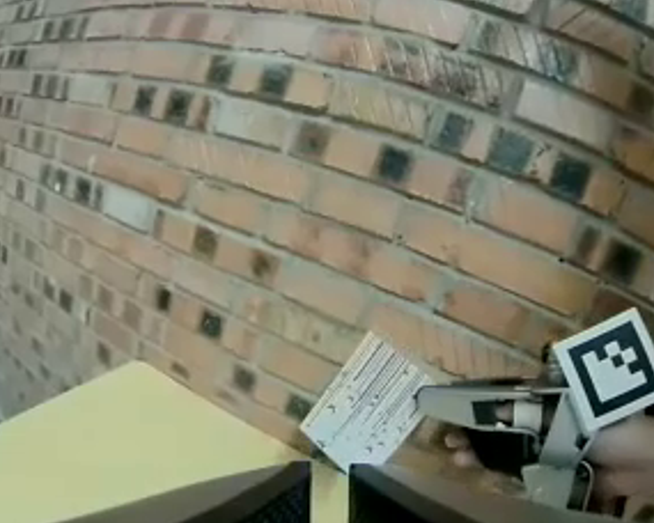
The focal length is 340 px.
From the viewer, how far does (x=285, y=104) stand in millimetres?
436

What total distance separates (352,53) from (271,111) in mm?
125

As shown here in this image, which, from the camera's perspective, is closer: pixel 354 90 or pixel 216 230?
pixel 354 90

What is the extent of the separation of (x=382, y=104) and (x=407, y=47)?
0.254 ft

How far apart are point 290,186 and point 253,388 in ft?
1.007

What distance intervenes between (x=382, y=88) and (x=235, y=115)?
20.0cm

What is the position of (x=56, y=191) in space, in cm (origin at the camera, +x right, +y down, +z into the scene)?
(-54.7, -15.6, 59.8)

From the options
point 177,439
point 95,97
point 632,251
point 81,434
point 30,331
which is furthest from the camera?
point 30,331

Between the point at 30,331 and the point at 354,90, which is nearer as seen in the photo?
the point at 354,90

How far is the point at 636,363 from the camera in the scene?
178mm

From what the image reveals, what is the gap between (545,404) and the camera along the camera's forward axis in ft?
0.706

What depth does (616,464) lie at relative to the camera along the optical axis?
0.183m

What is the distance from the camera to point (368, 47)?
395mm

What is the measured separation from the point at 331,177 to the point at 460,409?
0.303 m

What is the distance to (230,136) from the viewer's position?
1.527ft

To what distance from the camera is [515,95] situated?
35.4cm

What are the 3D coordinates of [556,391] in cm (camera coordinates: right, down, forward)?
(16.1, 8.7, 20.4)

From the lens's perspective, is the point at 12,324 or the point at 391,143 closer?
the point at 391,143

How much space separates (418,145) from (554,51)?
19.8 cm

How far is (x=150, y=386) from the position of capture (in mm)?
515

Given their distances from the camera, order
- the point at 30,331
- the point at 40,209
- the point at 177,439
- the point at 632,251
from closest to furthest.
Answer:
the point at 632,251 → the point at 177,439 → the point at 40,209 → the point at 30,331

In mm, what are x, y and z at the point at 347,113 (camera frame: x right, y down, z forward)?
(25, -182, 414)

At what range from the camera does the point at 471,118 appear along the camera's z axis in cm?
37.2
